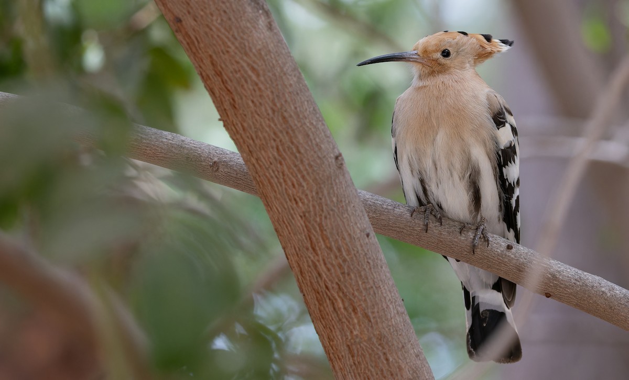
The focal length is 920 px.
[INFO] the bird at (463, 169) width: 86 millimeters
